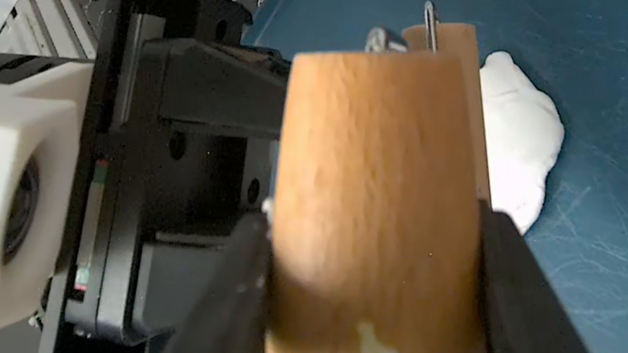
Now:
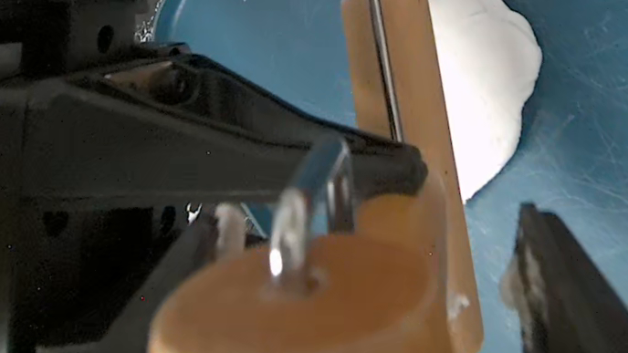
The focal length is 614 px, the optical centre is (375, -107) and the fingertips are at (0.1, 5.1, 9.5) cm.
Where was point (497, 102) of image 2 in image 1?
[523, 170]
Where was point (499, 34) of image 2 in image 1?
[528, 111]
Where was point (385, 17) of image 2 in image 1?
[439, 46]
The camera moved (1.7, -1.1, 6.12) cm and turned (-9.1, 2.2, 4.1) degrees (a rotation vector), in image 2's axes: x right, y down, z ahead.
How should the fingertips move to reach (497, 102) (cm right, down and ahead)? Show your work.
Same point in image 1: (523, 170)
Lens distortion: small, but non-square pixels can throw off triangulation
Estimated depth ≈ 28.2 cm
Right of the camera ≈ 5.6 cm
Down from the camera ≈ 9.0 cm
Offset = (right, down, depth) − fingertips = (5.6, 9.0, 28.2) − (0.1, 5.1, 9.5) = (5.5, 3.9, 18.7) cm
Would the fingertips close on that exact spot? no
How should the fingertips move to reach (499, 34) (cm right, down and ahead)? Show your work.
Same point in image 1: (528, 111)
Lens distortion: small, but non-square pixels can throw off triangulation
Estimated depth ≈ 28.9 cm
Right of the camera ≈ 5.8 cm
Down from the camera ≈ 6.2 cm
Offset = (right, down, depth) − fingertips = (5.8, 6.2, 28.9) − (0.1, 5.1, 9.5) = (5.7, 1.1, 19.4) cm
Would the fingertips close on that exact spot? no
